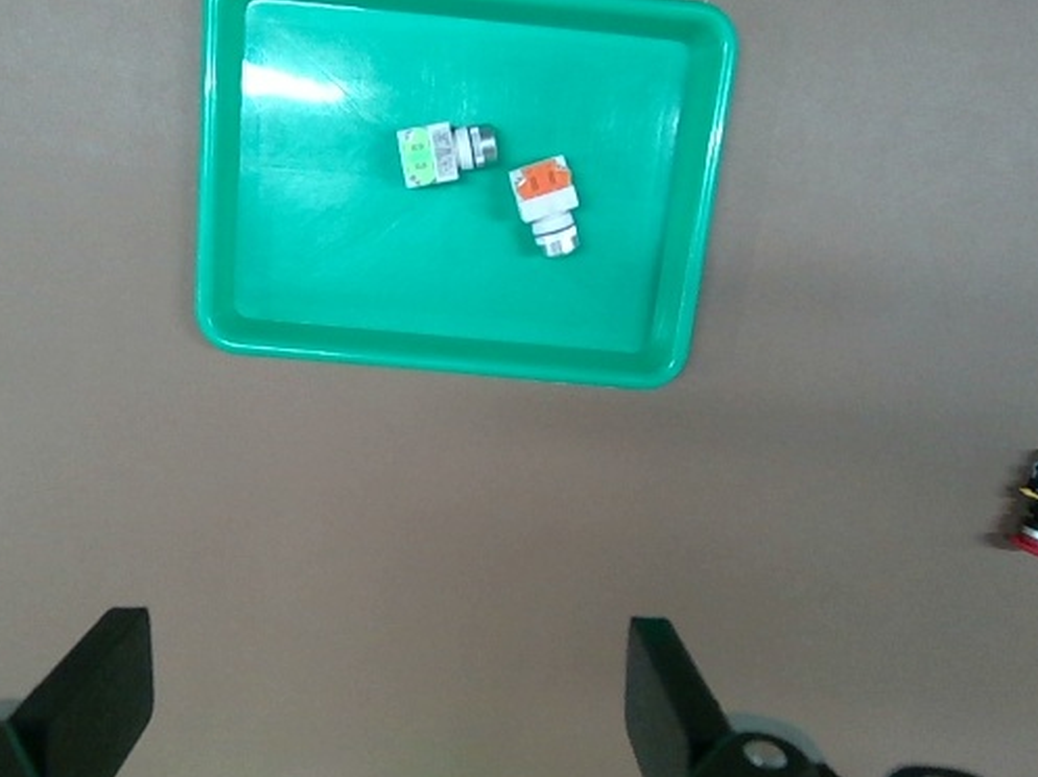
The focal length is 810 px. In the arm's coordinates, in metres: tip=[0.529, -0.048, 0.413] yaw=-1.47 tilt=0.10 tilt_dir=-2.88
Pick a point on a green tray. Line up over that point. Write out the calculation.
Green tray: at (339, 264)
Where the gripper would land: (416, 338)
Gap right in the image ≈ -0.053 m
Gap up in the image ≈ 0.053 m
Image right, in the arm's axes = (cos(yaw), sin(yaw)) = (cos(-1.47), sin(-1.47)) = (0.101, -0.995)
Image up, in the arm's axes = (-sin(yaw), cos(yaw)) = (0.995, 0.101)
Move = gap right × image right + gap up × image up = -0.053 × (0.101, -0.995) + 0.053 × (0.995, 0.101) = (0.047, 0.058) m
Target = tip + move = (0.529, -0.048) + (0.047, 0.058) = (0.576, 0.010) m
Distance to move = √(0.047² + 0.058²) = 0.075 m
Lined up before the move (within 0.02 m)? 0.075 ≥ 0.02, so no
